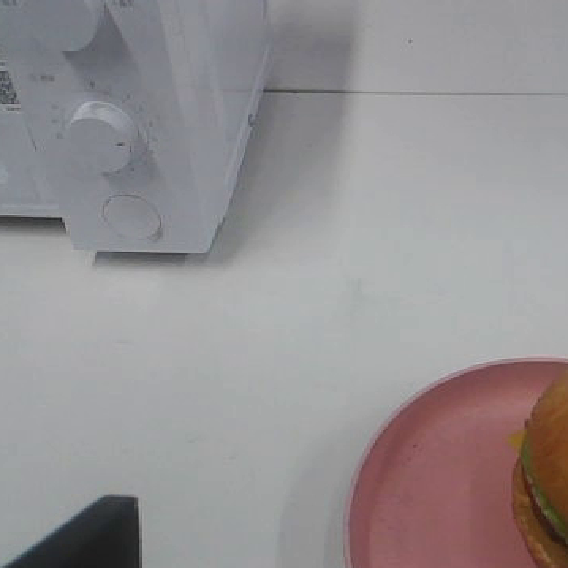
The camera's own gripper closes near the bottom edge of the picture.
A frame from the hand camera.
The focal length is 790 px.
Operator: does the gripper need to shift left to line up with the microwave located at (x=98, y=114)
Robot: Yep
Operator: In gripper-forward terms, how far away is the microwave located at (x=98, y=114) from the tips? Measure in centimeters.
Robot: 36.5
